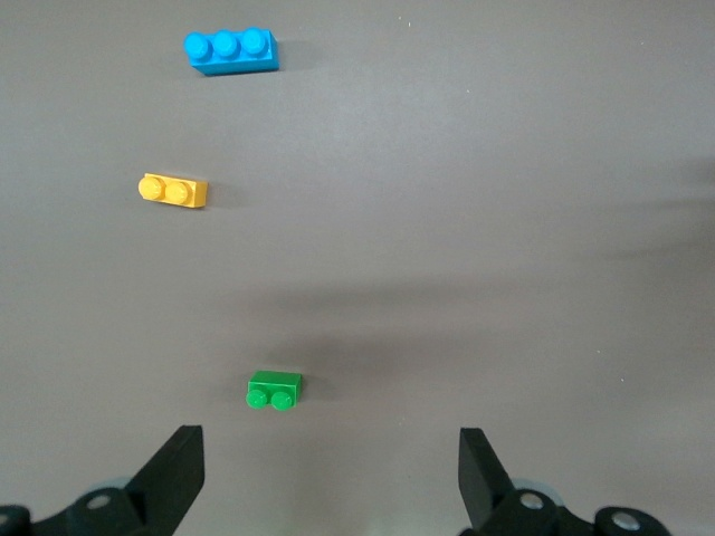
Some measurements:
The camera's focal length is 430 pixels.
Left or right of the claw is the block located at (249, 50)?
Left
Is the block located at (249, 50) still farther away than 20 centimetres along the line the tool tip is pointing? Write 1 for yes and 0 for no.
1
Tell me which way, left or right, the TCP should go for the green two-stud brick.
Left
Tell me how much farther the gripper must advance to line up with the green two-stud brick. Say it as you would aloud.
Thirty-eight centimetres
